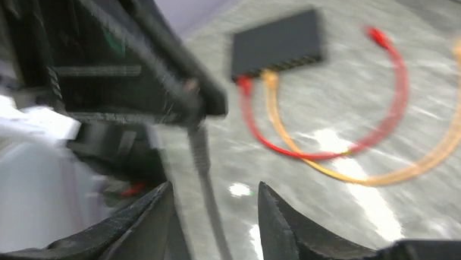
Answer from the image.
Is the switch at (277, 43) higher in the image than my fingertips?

Yes

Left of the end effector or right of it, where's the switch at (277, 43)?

Right

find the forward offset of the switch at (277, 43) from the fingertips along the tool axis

Roughly 369 millimeters

